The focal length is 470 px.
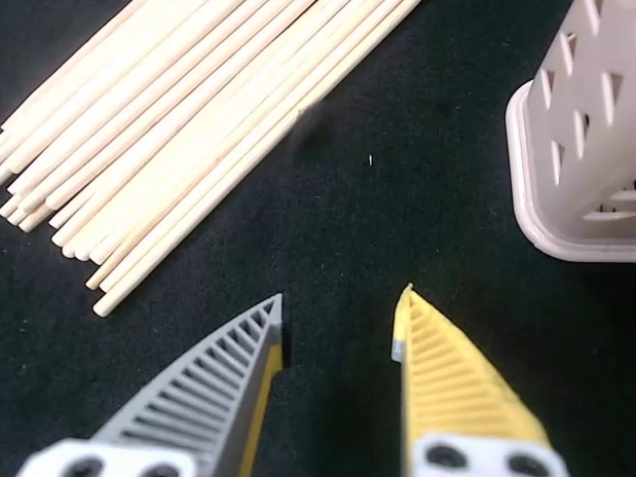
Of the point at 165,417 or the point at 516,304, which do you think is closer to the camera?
the point at 165,417

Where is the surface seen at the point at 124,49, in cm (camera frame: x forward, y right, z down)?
(20.1, -8.4, -8.2)

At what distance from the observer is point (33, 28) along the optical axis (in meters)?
0.212

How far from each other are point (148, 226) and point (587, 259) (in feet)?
0.501

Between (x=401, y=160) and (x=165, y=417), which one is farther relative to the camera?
(x=401, y=160)

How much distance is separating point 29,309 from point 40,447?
4.8 centimetres

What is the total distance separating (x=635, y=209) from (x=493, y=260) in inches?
1.77

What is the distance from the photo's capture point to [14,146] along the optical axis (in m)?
0.189

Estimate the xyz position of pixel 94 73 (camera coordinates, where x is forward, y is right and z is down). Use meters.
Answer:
(0.198, -0.096, -0.071)

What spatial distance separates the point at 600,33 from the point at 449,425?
3.54 inches

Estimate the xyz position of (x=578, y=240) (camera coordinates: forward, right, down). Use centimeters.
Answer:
(15.2, 8.4, 0.0)

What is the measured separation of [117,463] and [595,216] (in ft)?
0.435

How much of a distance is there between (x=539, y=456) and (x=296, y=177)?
0.409 feet

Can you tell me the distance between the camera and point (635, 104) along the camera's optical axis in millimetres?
95

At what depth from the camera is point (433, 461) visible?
75 mm

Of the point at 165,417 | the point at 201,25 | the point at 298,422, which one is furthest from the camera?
the point at 201,25

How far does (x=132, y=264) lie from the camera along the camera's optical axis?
16.8cm

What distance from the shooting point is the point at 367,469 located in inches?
5.64

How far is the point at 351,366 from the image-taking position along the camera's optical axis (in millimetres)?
153

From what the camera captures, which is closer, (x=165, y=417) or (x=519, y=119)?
(x=165, y=417)

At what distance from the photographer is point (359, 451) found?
0.475ft

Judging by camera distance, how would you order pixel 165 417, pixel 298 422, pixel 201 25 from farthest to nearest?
pixel 201 25, pixel 298 422, pixel 165 417

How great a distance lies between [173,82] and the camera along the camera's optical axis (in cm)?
19.2
